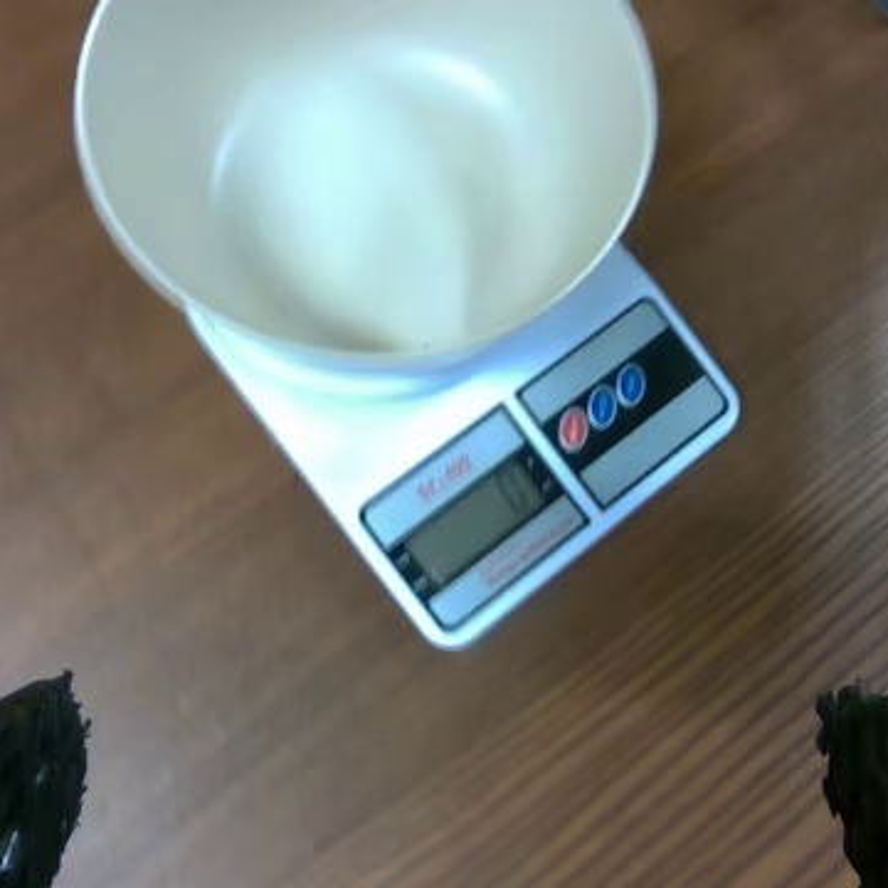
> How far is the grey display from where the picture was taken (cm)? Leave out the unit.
29.3
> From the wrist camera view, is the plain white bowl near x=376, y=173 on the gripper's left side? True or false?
True.
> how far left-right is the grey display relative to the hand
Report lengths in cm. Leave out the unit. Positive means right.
0.2
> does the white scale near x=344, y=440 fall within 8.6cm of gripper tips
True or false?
False.
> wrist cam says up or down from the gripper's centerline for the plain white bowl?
up
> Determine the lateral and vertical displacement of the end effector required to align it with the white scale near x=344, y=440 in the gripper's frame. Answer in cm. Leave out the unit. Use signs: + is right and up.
[-4.7, -5.4]
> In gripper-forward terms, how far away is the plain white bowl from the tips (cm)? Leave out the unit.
24.0
